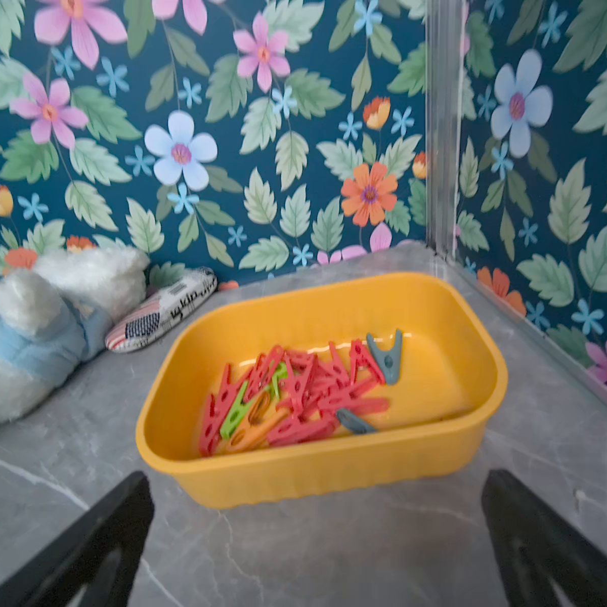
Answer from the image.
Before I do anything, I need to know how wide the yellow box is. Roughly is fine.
Looks like 17 cm.

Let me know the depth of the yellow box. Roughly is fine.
Approximately 28 cm.

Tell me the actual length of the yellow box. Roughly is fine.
It's 24 cm long.

